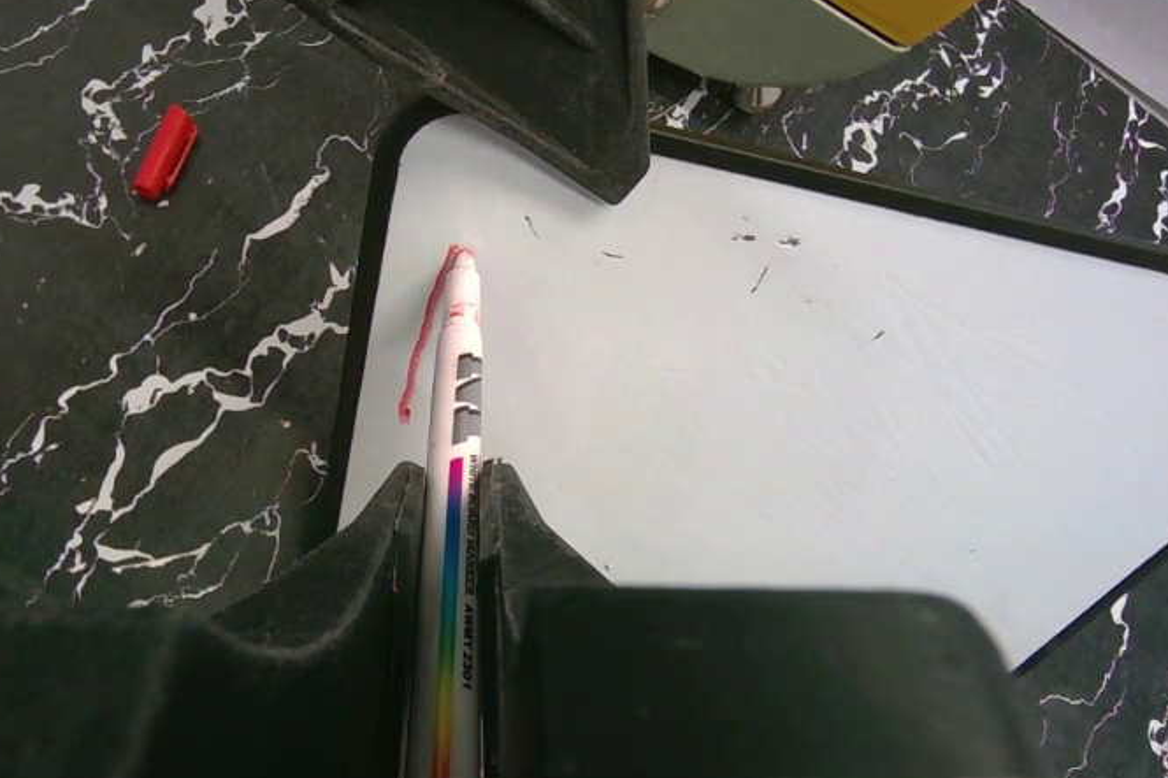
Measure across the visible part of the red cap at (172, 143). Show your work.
Physical size ≈ 4.2 cm
Edge pixels: (145, 197), (187, 114)
Size in pixels = √((187 - 145)² + (197 - 114)²) = 93 px
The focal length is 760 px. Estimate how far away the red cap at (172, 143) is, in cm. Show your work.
Depth = focal length · physical size / size in pixels = 760 · 4.2 / 93 = 34.3 cm
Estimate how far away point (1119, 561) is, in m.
0.28
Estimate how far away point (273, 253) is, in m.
0.34
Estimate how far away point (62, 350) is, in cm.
30.9
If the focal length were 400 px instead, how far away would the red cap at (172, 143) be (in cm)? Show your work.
Depth = focal length · physical size / size in pixels = 400 · 4.2 / 93 = 18.1 cm
